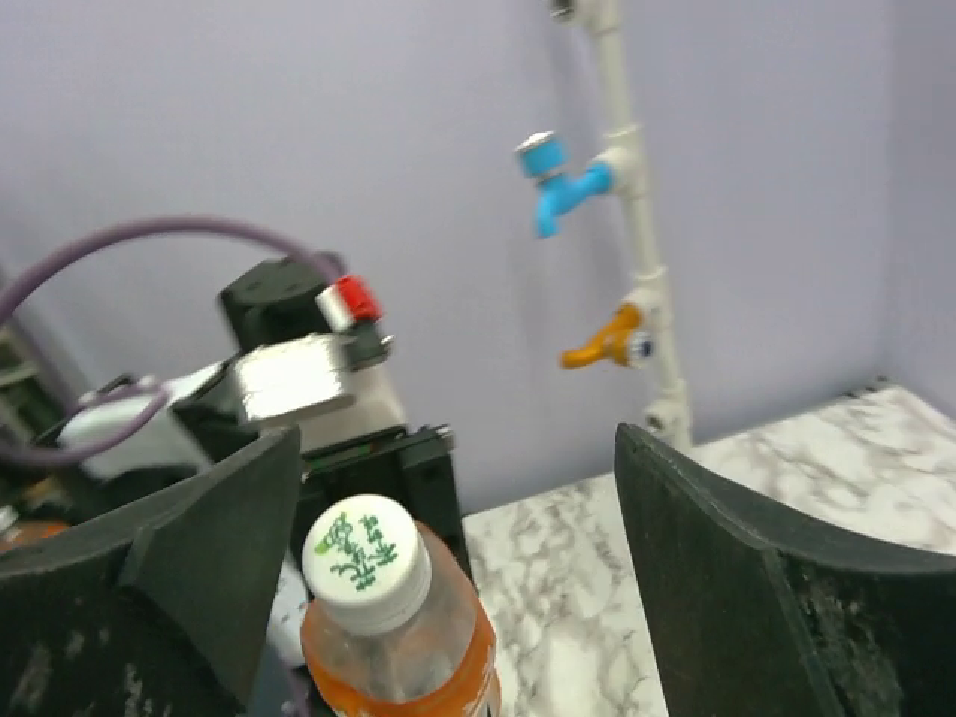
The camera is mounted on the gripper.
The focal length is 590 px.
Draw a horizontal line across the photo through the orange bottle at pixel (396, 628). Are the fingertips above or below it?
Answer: above
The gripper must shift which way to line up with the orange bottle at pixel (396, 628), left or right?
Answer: left
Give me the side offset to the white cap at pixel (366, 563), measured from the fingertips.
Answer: left 0.023 metres
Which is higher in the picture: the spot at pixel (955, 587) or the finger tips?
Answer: the finger tips
